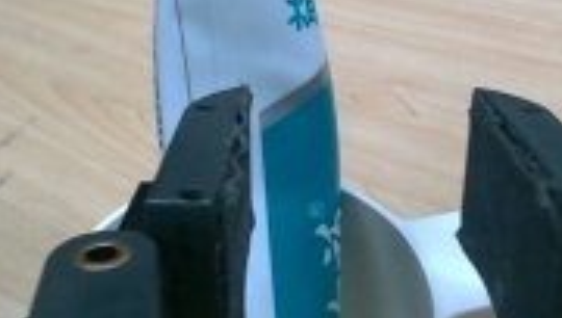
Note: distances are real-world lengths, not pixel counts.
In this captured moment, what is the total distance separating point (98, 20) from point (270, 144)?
30.3 centimetres

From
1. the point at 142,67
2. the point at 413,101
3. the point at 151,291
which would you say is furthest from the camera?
the point at 142,67

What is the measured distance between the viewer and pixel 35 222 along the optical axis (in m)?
0.287

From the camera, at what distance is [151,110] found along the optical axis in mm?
329

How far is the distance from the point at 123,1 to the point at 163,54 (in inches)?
12.15

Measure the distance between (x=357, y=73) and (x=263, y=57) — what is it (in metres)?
0.218

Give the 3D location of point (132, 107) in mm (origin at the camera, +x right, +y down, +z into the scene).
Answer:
(-72, -26, 332)

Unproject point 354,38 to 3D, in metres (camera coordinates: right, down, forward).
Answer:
(0.039, -0.064, 0.354)

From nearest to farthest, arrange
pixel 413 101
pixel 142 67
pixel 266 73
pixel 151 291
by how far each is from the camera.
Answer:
pixel 151 291, pixel 266 73, pixel 413 101, pixel 142 67

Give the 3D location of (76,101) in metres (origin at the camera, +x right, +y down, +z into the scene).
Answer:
(-0.102, -0.029, 0.340)

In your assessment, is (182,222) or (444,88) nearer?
(182,222)

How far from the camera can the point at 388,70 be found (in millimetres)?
332

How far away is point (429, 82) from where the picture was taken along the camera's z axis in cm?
32.2

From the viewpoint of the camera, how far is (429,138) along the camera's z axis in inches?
11.61

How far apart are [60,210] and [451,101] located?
0.179 m

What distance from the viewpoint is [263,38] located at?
0.120 m

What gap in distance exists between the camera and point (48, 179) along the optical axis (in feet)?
0.997

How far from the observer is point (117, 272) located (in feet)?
0.215

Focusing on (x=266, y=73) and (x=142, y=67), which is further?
(x=142, y=67)

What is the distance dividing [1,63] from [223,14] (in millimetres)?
286

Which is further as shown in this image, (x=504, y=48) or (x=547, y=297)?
(x=504, y=48)

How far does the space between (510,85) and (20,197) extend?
0.742 feet

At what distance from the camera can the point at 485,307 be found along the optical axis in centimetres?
12.3
